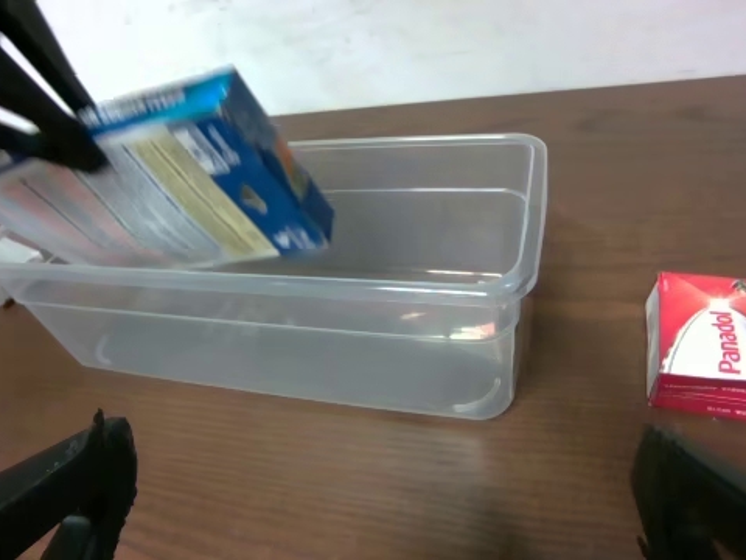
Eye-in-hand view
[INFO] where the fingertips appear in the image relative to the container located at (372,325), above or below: below
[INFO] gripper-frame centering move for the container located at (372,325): 1cm left; 4cm down
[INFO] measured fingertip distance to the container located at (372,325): 12cm
